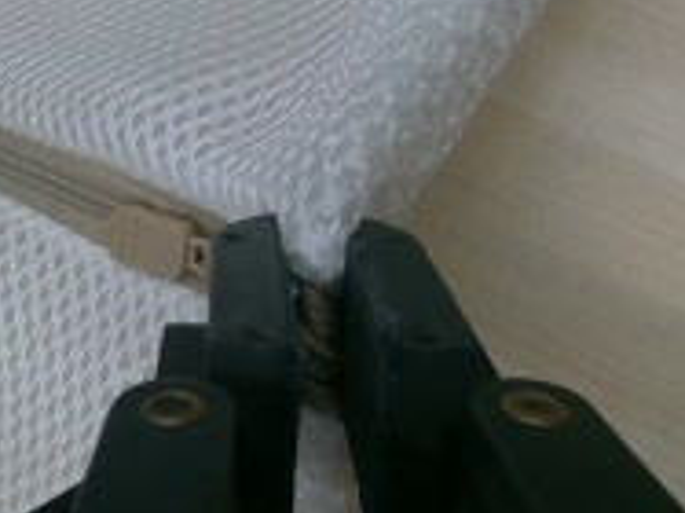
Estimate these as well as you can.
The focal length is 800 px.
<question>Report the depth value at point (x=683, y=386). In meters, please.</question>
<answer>Around 0.147 meters.</answer>
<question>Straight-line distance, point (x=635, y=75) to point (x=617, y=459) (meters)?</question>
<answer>Around 0.109 meters.</answer>
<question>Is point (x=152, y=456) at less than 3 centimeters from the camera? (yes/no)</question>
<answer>No.</answer>
